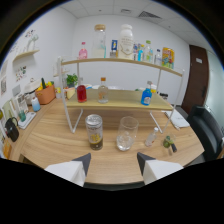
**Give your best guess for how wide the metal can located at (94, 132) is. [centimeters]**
5.0 centimetres.

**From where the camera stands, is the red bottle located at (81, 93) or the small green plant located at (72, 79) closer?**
The red bottle.

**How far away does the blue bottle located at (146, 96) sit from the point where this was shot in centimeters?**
32.0 centimetres.

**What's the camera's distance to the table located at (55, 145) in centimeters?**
31.9 centimetres.

